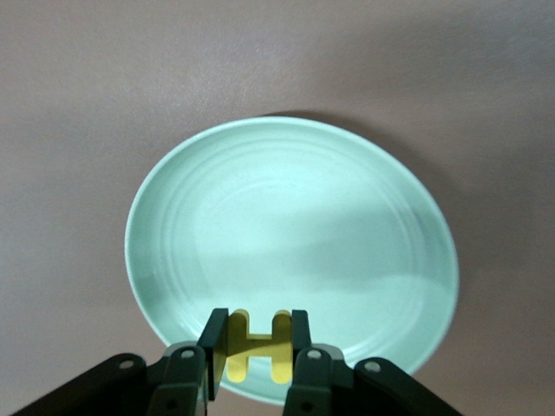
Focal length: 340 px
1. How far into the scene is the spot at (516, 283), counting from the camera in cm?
20.5 centimetres
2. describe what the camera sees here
A black gripper holds a yellow H-shaped piece over a pale mint plate that sits on a plain greyish-brown surface.
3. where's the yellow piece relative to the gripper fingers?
It's between the two black gripper fingers.
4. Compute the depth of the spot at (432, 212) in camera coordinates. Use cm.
17.2 centimetres
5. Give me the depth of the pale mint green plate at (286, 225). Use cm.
21.3 centimetres
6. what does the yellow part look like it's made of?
It looks like plastic.
